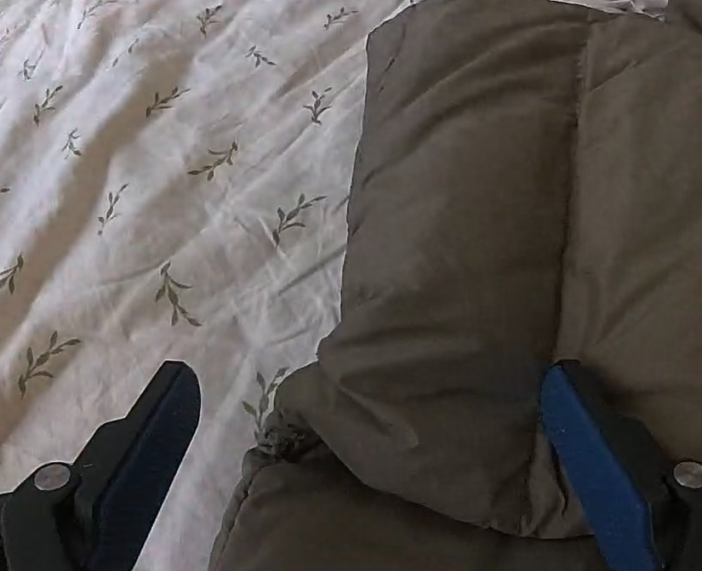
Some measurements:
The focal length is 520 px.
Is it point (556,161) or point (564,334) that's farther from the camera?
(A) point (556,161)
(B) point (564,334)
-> A
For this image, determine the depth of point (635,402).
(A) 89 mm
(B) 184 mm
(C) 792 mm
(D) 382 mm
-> A
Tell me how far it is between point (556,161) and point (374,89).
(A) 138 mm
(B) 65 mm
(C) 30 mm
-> B
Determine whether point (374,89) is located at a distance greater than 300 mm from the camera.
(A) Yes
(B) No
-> B
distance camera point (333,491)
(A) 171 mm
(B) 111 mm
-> B
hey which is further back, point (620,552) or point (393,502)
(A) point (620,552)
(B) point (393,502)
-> B
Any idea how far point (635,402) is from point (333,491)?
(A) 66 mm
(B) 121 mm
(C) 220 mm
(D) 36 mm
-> A
